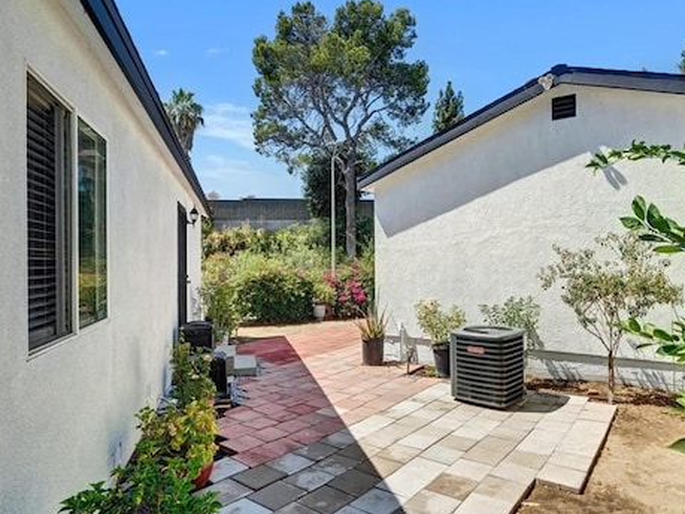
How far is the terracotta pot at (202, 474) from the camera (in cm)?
434.8
